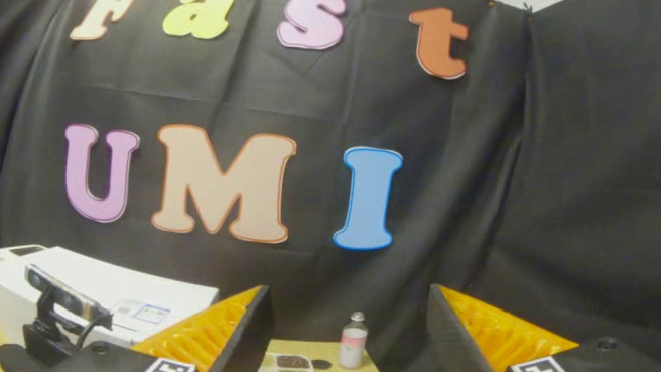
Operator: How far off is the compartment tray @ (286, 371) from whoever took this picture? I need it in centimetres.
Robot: About 66.2 centimetres.
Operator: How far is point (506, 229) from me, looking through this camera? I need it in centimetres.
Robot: About 87.7 centimetres.
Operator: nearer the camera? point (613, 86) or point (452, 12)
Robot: Point (613, 86).
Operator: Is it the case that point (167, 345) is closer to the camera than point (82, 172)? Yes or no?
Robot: Yes.
